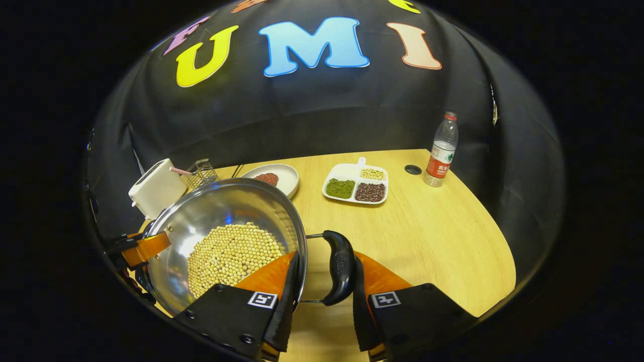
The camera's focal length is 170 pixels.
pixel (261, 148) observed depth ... 60.0 cm
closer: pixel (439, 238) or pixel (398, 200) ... Pixel (439, 238)
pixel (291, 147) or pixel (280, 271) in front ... Pixel (280, 271)
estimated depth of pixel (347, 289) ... 8.7 cm
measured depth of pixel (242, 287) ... 7.1 cm
